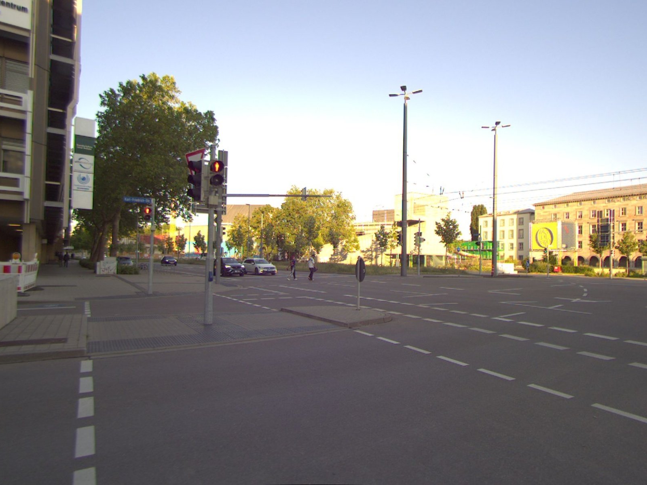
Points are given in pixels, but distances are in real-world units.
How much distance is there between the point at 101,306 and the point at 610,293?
1815 centimetres

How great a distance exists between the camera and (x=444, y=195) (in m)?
77.2

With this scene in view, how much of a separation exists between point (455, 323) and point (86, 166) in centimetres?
2304

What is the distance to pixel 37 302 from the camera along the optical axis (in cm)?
1164

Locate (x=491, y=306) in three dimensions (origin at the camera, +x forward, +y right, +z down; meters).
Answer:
(11.40, 4.78, 1.74)

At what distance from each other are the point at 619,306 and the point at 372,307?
738 cm

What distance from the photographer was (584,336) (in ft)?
24.1

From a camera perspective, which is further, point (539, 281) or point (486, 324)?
point (539, 281)

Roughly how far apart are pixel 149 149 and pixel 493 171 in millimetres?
31964

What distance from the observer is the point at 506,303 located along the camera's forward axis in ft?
39.2

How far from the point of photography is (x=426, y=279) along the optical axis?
79.5 feet

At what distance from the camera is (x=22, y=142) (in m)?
21.0

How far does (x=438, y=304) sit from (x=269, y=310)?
16.3 feet

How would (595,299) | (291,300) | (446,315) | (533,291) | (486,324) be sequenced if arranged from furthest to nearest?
1. (533,291)
2. (595,299)
3. (291,300)
4. (446,315)
5. (486,324)

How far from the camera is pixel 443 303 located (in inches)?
468

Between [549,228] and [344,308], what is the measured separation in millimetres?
68472

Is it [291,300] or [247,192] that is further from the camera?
[247,192]

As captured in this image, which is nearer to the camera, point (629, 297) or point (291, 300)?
point (291, 300)

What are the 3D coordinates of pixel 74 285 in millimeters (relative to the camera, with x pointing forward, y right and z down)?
(16310, -10321, 1693)

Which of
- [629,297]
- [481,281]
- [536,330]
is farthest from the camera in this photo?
[481,281]

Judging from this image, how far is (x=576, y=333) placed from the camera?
7.61 metres

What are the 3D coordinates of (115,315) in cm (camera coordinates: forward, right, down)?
(848, -447, 151)

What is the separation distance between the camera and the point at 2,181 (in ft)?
66.8
